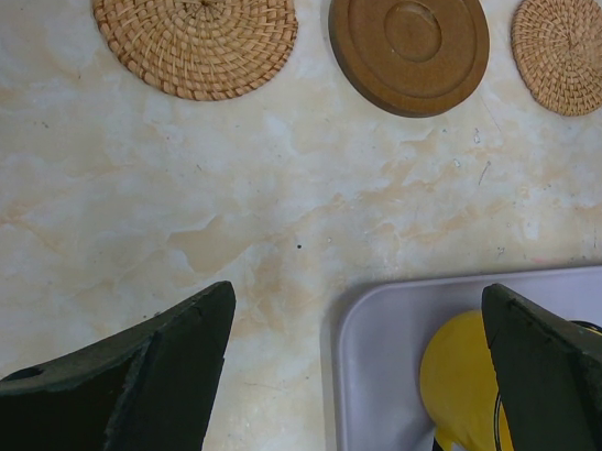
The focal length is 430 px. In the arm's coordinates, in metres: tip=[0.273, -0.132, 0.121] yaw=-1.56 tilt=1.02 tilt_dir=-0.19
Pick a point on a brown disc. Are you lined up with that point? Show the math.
Brown disc: pixel (409, 35)
Spot straight below the gripper: (304, 293)
Gap right in the image ≈ 0.064 m
Gap up in the image ≈ 0.164 m
Image right, in the arm's axes = (cos(yaw), sin(yaw)) = (cos(-1.56), sin(-1.56)) = (0.011, -1.000)
Image up, in the arm's axes = (-sin(yaw), cos(yaw)) = (1.000, 0.011)
Move = gap right · image right + gap up · image up = 0.064 · (0.011, -1.000) + 0.164 · (1.000, 0.011) = (0.165, -0.062) m
Target = tip + move = (0.273, -0.132) + (0.165, -0.062) = (0.438, -0.194) m
Distance to move = √(0.165² + (-0.062)²) = 0.176 m
Lined up (within 0.02 m)? 0.176 ≥ 0.02, so no
